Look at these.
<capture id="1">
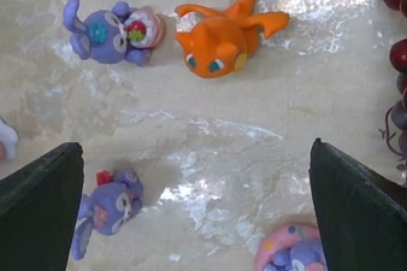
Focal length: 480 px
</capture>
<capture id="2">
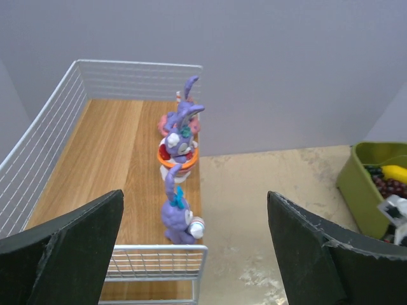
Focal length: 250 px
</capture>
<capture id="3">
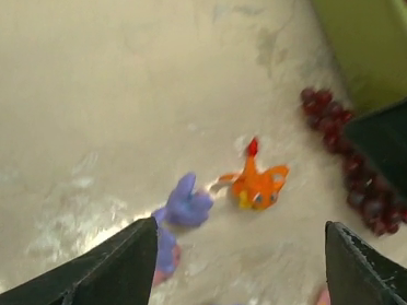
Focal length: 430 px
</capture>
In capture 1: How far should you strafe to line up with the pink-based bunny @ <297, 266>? Maybe 6.2 cm to the right.
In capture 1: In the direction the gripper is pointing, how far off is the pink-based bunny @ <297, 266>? Close to 2.4 cm.
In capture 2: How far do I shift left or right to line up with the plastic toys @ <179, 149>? 2.2 cm to the left, approximately.
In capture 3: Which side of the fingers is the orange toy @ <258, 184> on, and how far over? My estimate is 0.5 cm to the right.
